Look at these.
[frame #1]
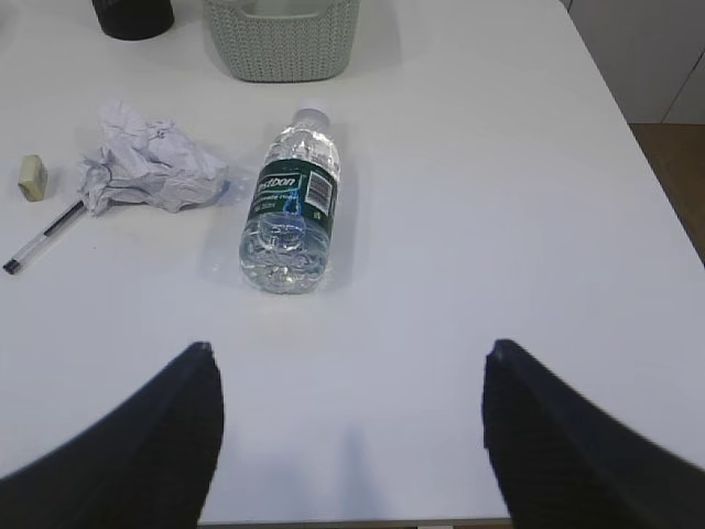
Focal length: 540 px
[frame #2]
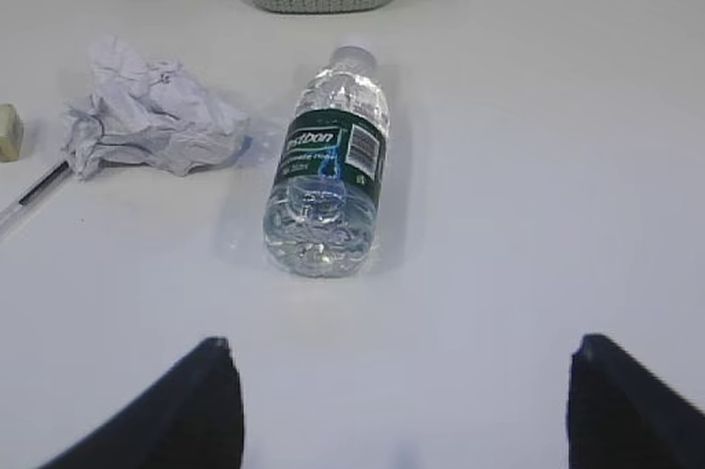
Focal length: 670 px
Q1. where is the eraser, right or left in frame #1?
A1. left

